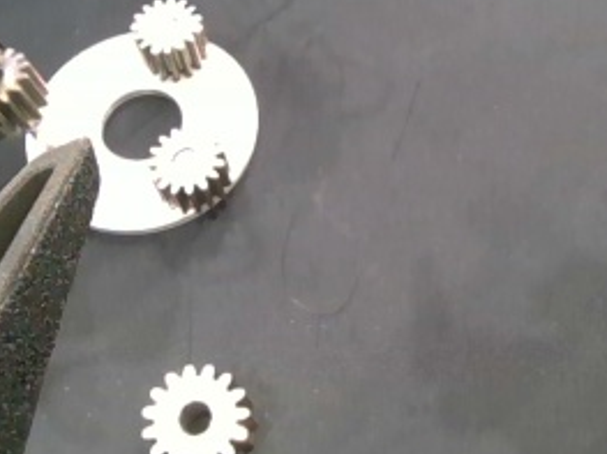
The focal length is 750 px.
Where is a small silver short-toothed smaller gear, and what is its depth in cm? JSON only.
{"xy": [167, 31], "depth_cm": 44.7}
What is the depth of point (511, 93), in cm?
45.2
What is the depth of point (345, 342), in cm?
39.1
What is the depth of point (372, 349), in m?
0.39
